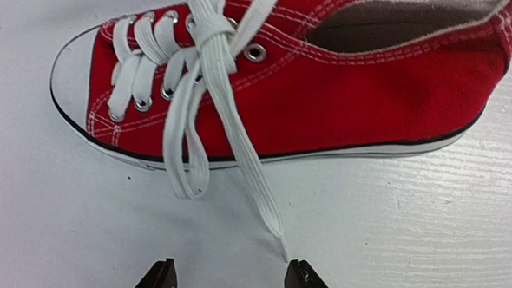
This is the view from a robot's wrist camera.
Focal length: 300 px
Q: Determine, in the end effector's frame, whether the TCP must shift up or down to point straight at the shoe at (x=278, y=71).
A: Shift up.
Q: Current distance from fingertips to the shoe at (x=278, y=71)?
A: I'd put it at 8.1 centimeters.
